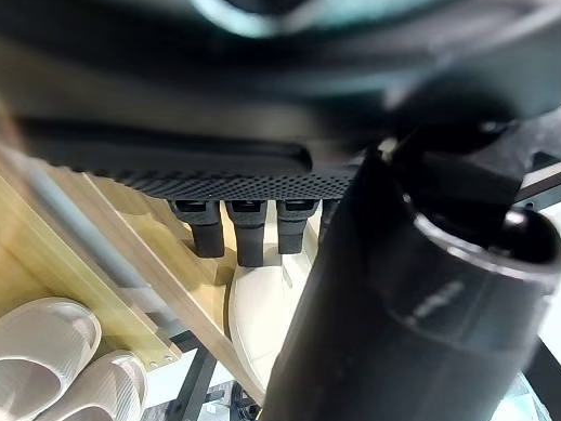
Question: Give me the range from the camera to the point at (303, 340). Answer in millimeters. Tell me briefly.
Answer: That's 73 millimeters.

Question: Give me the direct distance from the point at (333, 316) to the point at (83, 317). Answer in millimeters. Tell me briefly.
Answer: About 363 millimeters, straight-line.

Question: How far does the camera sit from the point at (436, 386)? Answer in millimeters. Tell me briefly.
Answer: 58 millimeters.

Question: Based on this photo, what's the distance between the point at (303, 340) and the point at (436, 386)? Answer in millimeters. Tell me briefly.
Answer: It's about 28 millimeters.

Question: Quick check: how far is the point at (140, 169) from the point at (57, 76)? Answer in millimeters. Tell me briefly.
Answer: It's about 20 millimeters.

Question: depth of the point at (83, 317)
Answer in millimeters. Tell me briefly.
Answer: 342 millimeters from the camera.

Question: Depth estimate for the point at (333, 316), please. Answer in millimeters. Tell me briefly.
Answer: Roughly 65 millimeters from the viewpoint.

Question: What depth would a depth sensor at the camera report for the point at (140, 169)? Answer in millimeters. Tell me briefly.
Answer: That's 68 millimeters.

